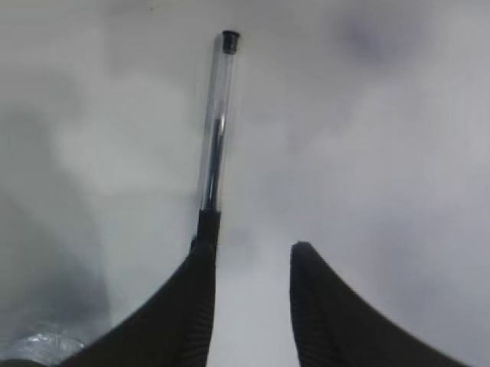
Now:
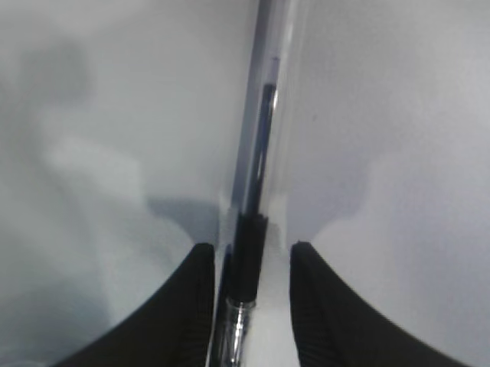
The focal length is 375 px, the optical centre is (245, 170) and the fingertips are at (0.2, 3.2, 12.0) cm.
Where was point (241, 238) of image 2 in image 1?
[200, 224]
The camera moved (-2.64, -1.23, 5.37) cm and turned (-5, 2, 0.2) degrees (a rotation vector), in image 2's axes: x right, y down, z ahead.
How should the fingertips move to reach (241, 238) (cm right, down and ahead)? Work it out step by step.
Same point in image 1: (200, 224)
Lens distortion: small
With the camera's turn undone = (200, 224) rotated by (5, -2, -0.2) degrees = (187, 191)
Parallax in x = 187 - 241 = -54 px
Pixels from centre = 187 - 245 = -58 px
Depth = (focal length * move right - pixels from centre * move ahead) / parallax = (375 * (-2.64) - (-58) * 5.37) / (-54) = (-990 - (-311.46)) / (-54) = -678.54 / (-54) = 12.6 cm
Right of the camera = (x - centre x) * depth / focal length = (241 - 245) * 12.6 / 375 = -0.1 cm
Down from the camera = (y - centre y) * depth / focal length = (238 - 170) * 12.6 / 375 = 2.3 cm
Offset = (right, down, depth) - fingertips = (-0.1, 2.3, 12.6) - (0.2, 3.2, 12.0) = (-0.3, -0.9, 0.6) cm
If I closed now, would that point be between the fingertips? maybe
